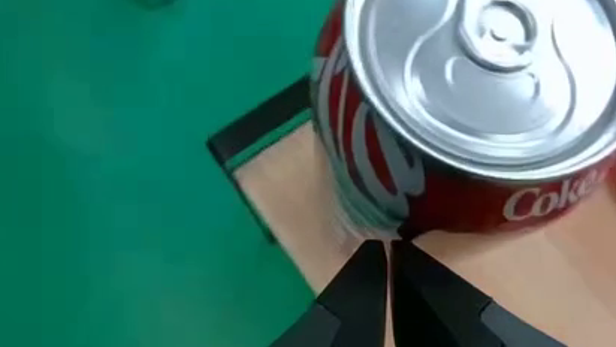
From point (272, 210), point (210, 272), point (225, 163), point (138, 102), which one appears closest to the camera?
point (225, 163)

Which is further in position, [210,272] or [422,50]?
[210,272]

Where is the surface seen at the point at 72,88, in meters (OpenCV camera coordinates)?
(-0.175, -0.063, 0.380)

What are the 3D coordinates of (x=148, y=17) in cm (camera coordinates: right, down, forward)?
(-12.4, -12.3, 39.6)

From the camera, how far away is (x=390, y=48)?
0.265 feet

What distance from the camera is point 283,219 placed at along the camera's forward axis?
0.196 metres

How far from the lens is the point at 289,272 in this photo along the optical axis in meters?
0.337

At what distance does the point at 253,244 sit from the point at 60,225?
134 millimetres

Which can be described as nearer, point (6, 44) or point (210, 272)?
point (210, 272)

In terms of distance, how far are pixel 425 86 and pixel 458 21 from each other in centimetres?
1.3

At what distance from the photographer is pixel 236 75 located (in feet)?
1.248

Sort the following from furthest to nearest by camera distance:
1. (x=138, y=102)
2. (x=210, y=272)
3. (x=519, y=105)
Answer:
(x=138, y=102)
(x=210, y=272)
(x=519, y=105)

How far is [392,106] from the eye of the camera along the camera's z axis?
0.077m

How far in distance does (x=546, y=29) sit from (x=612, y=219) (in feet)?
0.484

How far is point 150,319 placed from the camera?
0.331 meters

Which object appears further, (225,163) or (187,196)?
(187,196)

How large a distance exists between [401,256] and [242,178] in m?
0.117

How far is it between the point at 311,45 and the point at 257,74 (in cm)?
4.8

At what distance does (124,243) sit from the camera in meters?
0.346

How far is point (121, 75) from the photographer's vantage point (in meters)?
0.382

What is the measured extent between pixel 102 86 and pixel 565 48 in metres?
0.362

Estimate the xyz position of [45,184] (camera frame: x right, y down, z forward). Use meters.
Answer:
(-0.184, 0.008, 0.359)

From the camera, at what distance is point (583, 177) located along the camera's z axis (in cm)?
7.8
